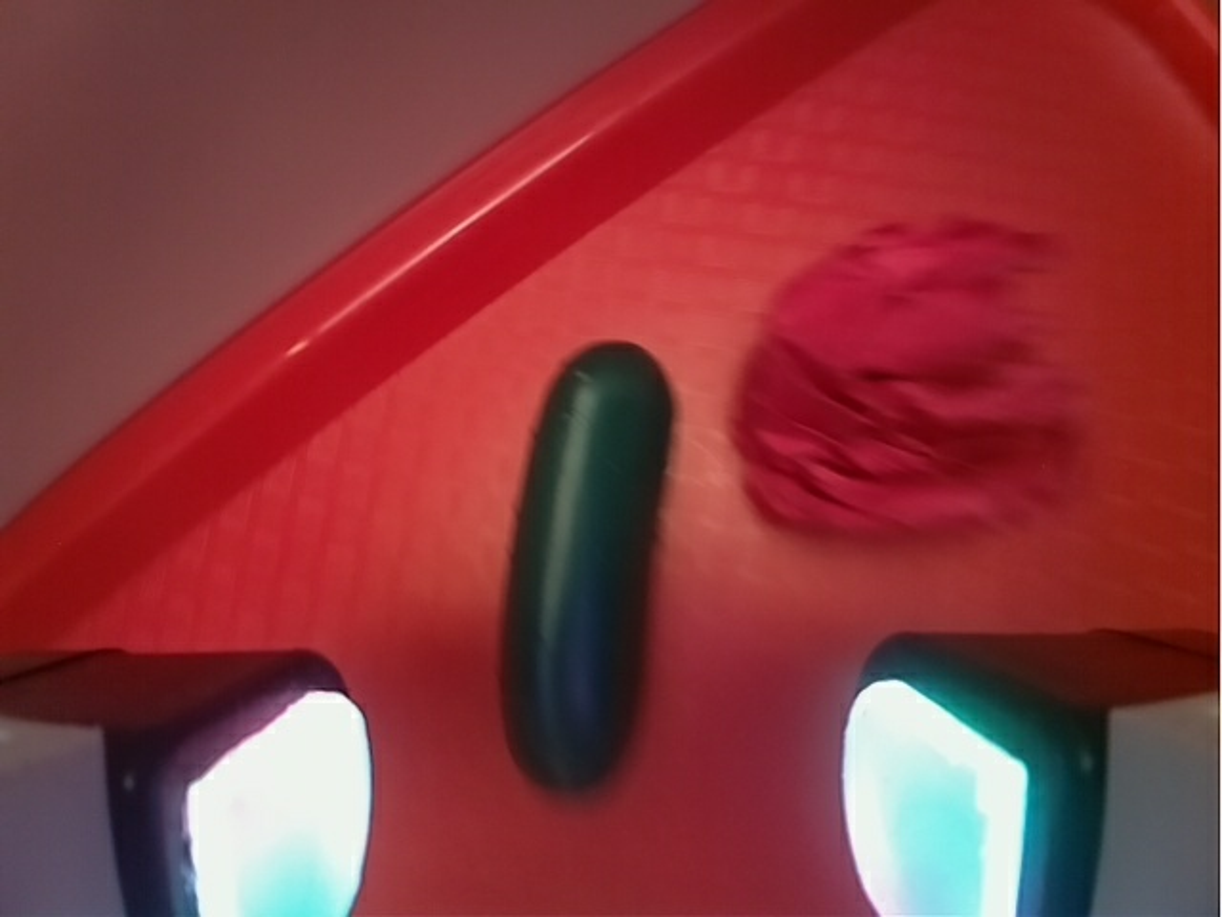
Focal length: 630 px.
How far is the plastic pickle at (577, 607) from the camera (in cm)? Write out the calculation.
True span ≈ 8.2 cm
Opposite edges: (556, 787), (610, 343)
Apparent span = √((610 − 556)² + (787 − 343)²) = 447 px
Depth = focal length × true span ÷ apparent span = 630 × 8.2 ÷ 447 = 11.6 cm
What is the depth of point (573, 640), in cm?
11.0
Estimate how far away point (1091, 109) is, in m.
0.12
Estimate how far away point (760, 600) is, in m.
0.12
